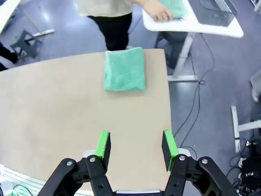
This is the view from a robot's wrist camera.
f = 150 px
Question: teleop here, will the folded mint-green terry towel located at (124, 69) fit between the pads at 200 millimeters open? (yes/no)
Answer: yes

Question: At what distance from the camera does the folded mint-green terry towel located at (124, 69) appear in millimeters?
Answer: Somewhere near 593 millimeters.

